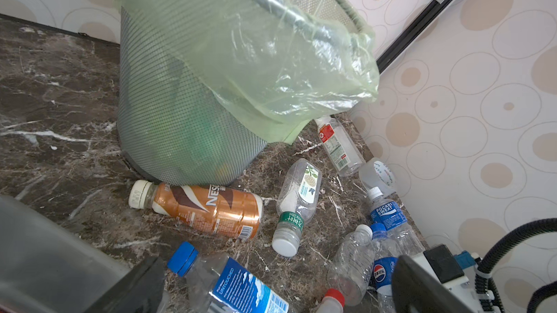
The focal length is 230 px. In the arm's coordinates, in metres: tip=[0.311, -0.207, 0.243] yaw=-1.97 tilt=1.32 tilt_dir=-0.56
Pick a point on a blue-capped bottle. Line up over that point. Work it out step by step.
Blue-capped bottle: at (238, 304)
Spot straight below the gripper: below the image
Gap right in the image ≈ 0.067 m
Gap up in the image ≈ 0.032 m
Image right, in the arm's axes = (cos(yaw), sin(yaw)) = (cos(-1.97), sin(-1.97)) = (-0.389, -0.921)
Image up, in the arm's axes = (-sin(yaw), cos(yaw)) = (0.921, -0.389)
Move = gap right × image right + gap up × image up = 0.067 × (-0.389, -0.921) + 0.032 × (0.921, -0.389) = (0.003, -0.074) m
New position = tip + move = (0.311, -0.207) + (0.003, -0.074) = (0.314, -0.281) m
Length of the move = √(0.003² + (-0.074)²) = 0.074 m
Lined up before the move (within 0.02 m)? 0.074 ≥ 0.02, so no
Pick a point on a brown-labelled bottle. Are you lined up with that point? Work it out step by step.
Brown-labelled bottle: at (222, 211)
Spot straight below the gripper: below the image
Gap right in the image ≈ 0.031 m
Gap up in the image ≈ 0.122 m
Image right, in the arm's axes = (cos(yaw), sin(yaw)) = (cos(-1.97), sin(-1.97)) = (-0.389, -0.921)
Image up, in the arm's axes = (-sin(yaw), cos(yaw)) = (0.921, -0.389)
Move = gap right × image right + gap up × image up = 0.031 × (-0.389, -0.921) + 0.122 × (0.921, -0.389) = (0.100, -0.076) m
New position = tip + move = (0.311, -0.207) + (0.100, -0.076) = (0.411, -0.283) m
Length of the move = √(0.100² + (-0.076)²) = 0.126 m
Lined up (within 0.02 m)? 0.126 ≥ 0.02, so no
